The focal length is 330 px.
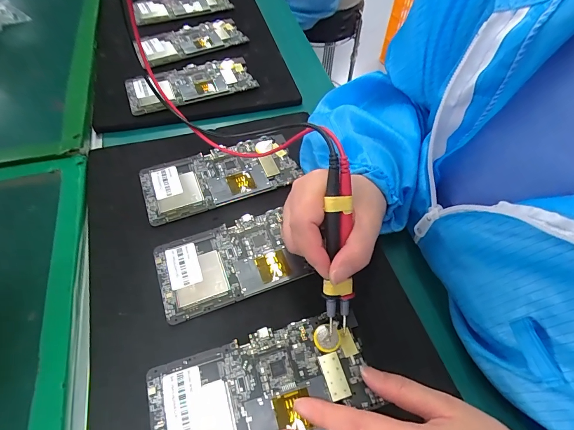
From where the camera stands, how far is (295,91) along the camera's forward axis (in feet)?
1.441

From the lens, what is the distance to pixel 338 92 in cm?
39.1

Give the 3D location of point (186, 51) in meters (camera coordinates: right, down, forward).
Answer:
(-0.144, -0.234, 0.473)

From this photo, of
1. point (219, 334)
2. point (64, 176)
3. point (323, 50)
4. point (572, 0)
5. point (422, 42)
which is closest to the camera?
point (572, 0)

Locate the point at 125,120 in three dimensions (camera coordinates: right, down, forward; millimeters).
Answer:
(-189, -111, 389)

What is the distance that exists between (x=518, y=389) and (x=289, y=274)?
0.174 metres

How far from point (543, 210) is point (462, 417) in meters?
0.134

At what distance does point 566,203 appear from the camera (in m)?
0.173

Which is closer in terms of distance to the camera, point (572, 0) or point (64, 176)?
point (572, 0)

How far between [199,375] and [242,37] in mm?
461

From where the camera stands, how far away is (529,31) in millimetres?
167

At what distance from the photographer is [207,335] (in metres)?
0.254

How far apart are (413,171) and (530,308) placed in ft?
0.426

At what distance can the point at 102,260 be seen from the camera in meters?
0.292

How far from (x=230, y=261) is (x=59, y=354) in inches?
5.52

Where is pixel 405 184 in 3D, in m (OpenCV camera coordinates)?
(0.101, -0.026, 0.284)

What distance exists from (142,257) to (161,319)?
0.062 metres

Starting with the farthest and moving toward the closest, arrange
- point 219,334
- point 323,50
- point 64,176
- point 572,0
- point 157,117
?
point 323,50, point 157,117, point 64,176, point 219,334, point 572,0

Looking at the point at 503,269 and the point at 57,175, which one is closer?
the point at 503,269

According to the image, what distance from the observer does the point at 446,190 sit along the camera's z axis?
0.816 ft

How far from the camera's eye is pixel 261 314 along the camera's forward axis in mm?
261

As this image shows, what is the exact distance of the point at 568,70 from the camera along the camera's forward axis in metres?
0.189
